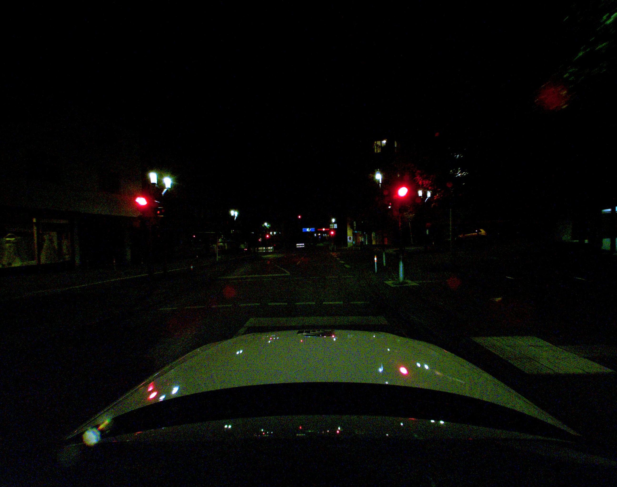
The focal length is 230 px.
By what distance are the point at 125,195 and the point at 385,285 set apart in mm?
18877

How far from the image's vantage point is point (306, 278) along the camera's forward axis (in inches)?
385

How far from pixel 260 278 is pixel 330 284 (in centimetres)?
371

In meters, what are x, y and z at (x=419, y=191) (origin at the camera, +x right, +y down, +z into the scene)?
(3.16, -1.48, 6.85)

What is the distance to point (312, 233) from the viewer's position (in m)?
63.5

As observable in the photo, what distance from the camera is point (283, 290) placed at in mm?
7397

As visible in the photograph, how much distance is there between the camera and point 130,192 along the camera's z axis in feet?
55.7

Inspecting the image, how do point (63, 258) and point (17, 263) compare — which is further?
point (63, 258)

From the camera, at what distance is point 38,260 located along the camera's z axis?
1329cm

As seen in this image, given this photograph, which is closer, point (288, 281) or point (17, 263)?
point (288, 281)

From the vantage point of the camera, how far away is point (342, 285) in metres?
8.05

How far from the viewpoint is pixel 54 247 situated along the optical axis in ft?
43.8

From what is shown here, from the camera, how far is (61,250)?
1374 cm

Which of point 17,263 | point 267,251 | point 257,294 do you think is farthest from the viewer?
point 267,251

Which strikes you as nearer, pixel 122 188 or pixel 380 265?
pixel 380 265

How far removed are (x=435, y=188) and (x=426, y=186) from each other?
0.75 feet

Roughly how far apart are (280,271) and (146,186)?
274 inches

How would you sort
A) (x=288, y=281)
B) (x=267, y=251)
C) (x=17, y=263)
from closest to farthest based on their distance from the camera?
(x=288, y=281), (x=17, y=263), (x=267, y=251)

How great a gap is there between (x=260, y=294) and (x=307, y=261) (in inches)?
461

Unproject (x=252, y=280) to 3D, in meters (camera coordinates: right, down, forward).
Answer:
(-2.57, 1.62, 9.77)

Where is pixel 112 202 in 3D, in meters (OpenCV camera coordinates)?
(-13.61, -2.68, 15.68)

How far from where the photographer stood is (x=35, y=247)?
13.2m

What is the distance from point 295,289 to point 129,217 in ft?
56.5
